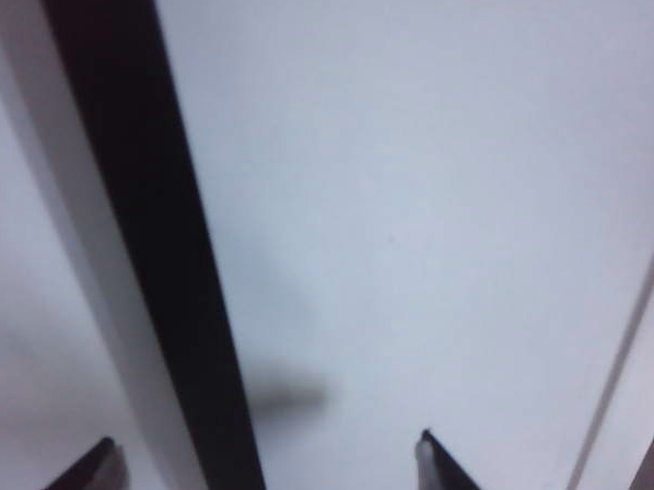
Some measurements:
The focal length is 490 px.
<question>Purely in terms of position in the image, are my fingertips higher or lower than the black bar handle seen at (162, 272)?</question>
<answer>lower</answer>
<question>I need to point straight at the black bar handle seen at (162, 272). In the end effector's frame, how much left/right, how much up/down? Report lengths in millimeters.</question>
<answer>20 millimeters to the left / 29 millimeters up</answer>
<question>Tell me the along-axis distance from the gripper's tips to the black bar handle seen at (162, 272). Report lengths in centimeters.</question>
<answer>1.8 centimeters</answer>
